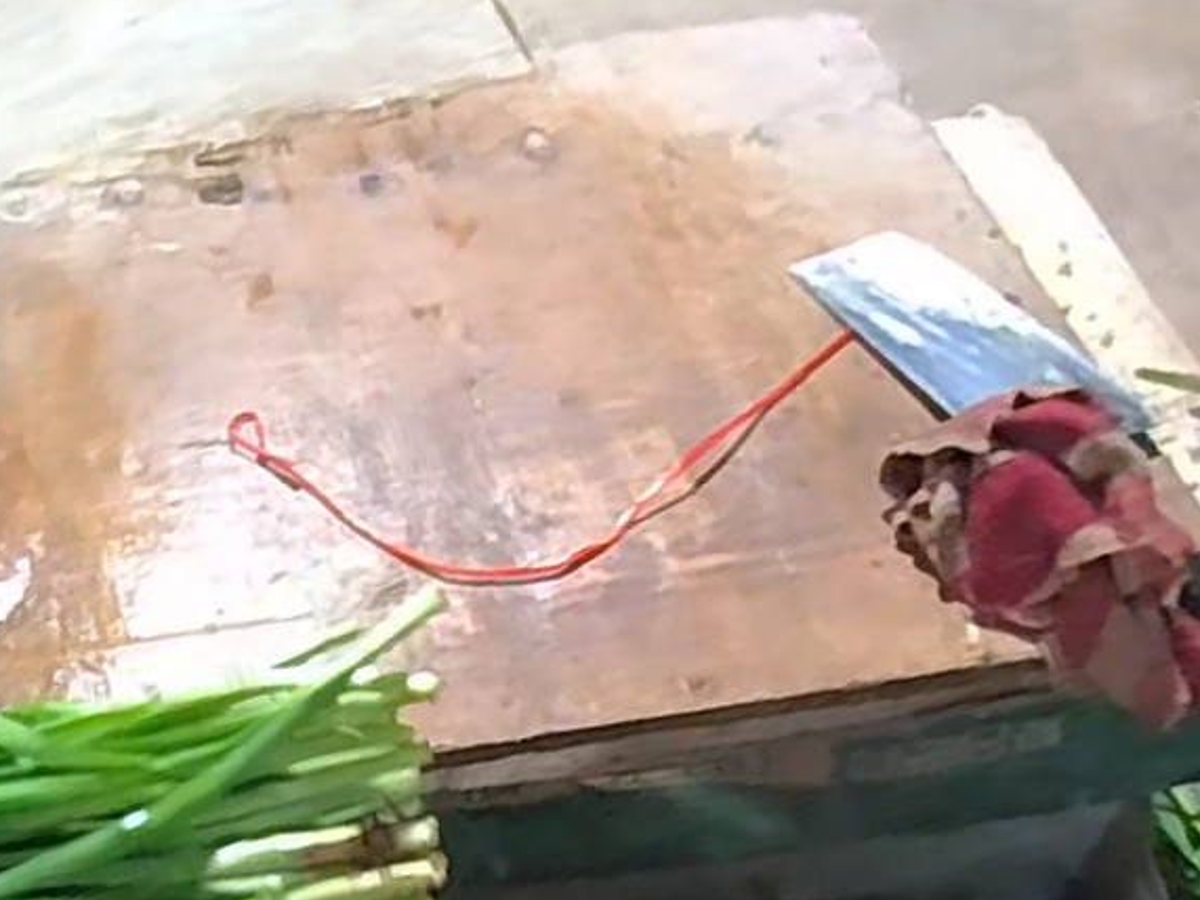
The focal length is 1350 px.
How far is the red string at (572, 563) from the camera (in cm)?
59.9
